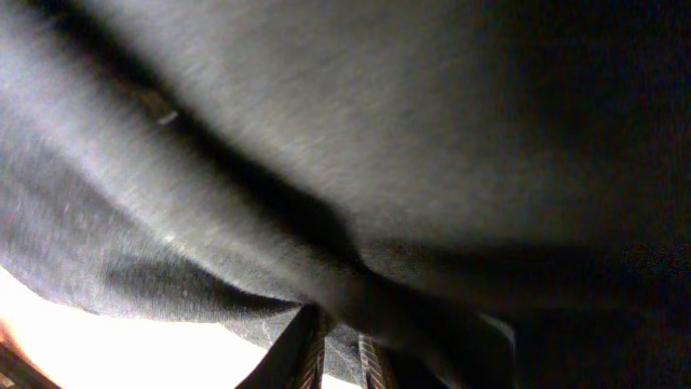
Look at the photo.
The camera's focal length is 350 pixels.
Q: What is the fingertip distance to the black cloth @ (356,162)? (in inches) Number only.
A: 1.9
